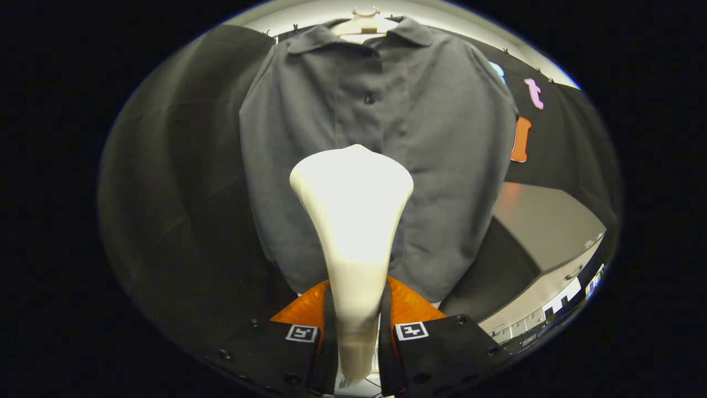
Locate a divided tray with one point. No divided tray in view, so I can't say.
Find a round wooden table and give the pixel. This photo doesn't show any round wooden table.
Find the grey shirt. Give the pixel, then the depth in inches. (442,143), 10.0 in
